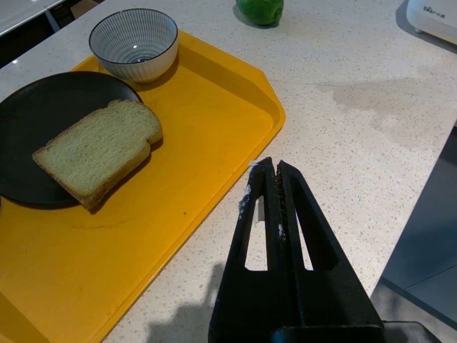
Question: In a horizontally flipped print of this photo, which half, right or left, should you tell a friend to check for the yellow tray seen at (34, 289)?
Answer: right

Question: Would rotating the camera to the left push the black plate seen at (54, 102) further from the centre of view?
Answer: no

